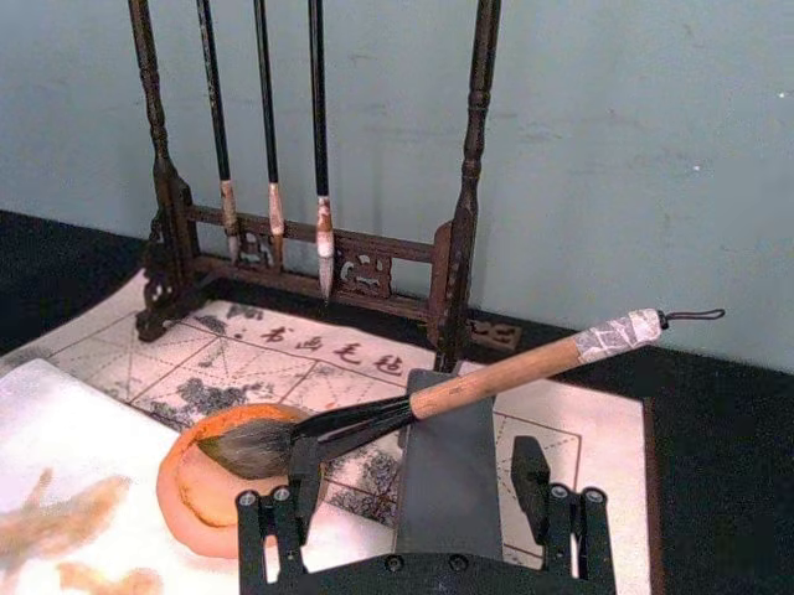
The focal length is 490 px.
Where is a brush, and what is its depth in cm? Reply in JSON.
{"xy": [254, 449], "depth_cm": 26.3}
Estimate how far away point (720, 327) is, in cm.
40.4
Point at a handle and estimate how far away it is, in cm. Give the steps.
Position in the image: (627, 334)
Endpoints: (414, 412), (661, 320)
Size in the image = √((661 − 414)² + (412 − 320)²) = 264 px
True size ≈ 11.4 cm
Depth = focal length × true size / size in the image = 490 × 11.4 / 264 = 21.2 cm
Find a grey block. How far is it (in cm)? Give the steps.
Position in the image: (448, 501)
Endpoints: (401, 479), (496, 479)
Size in the image = 496 − 401 = 95 px
True size ≈ 4.4 cm
Depth = focal length × true size / size in the image = 490 × 4.4 / 95 = 22.7 cm
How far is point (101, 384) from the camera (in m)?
0.362
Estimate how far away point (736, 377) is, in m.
0.389
